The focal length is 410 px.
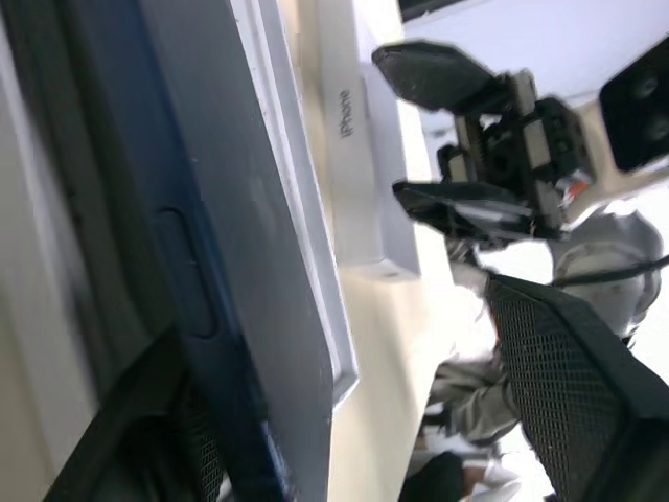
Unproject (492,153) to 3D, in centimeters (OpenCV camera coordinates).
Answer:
(7.9, -4.9, 20.4)

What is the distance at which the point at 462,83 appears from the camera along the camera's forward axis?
183 millimetres

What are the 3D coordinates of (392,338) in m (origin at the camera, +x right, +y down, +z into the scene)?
(0.050, 0.074, 0.353)

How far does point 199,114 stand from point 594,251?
257 mm

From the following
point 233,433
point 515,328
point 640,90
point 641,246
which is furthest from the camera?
point 641,246

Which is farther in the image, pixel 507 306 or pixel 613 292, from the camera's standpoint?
pixel 613 292

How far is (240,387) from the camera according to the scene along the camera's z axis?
59mm

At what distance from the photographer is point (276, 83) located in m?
0.225

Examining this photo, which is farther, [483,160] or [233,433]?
[483,160]

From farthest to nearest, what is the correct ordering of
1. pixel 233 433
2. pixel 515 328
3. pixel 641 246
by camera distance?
pixel 641 246 > pixel 515 328 > pixel 233 433

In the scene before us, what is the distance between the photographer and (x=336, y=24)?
0.319 m

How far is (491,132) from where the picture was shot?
0.205 m

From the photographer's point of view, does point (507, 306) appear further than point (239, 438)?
Yes

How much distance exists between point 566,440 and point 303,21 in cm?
31.6

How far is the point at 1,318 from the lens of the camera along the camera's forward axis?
0.280 feet

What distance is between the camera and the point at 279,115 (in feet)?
0.740

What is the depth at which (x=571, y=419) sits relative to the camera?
6.5cm

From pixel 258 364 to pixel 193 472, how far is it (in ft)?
0.077

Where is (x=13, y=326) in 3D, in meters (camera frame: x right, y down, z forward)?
(-0.068, 0.016, 0.087)

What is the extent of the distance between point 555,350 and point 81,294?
9.4 cm

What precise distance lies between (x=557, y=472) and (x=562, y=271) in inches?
8.65

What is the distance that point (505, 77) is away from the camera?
190 millimetres

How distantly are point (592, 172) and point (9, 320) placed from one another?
0.702 feet
